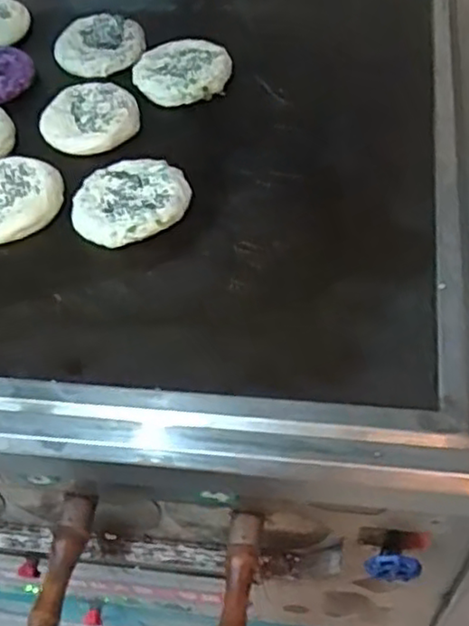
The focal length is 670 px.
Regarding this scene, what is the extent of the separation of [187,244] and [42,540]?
1.503ft

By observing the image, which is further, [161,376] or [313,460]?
[161,376]

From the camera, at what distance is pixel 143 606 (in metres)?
1.027

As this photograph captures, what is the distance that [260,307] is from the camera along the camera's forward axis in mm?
660

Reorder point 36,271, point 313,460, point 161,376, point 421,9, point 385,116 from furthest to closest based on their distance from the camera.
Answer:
1. point 421,9
2. point 385,116
3. point 36,271
4. point 161,376
5. point 313,460

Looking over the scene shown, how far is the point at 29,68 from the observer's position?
960mm

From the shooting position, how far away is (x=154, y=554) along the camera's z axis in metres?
0.845

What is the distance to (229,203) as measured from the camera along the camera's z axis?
2.473ft

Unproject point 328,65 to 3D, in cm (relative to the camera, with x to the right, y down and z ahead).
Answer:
(11.9, -30.7, 86.7)

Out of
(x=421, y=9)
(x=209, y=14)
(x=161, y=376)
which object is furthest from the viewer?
(x=209, y=14)

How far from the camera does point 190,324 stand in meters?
0.661

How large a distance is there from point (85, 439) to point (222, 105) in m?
0.479

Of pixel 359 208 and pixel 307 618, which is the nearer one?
pixel 359 208

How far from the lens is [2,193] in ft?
2.522

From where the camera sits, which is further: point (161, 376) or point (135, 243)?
point (135, 243)

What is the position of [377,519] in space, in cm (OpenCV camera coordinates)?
(13.6, 19.7, 62.1)

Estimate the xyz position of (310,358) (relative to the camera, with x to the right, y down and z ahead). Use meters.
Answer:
(0.070, 0.043, 0.613)

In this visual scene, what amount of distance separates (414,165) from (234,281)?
0.248 meters

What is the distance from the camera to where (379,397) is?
0.563 m

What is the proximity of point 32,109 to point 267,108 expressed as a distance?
1.020ft

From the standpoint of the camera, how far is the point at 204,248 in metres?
0.697

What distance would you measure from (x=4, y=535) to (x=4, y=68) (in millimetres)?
635

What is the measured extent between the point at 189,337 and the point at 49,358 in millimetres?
138
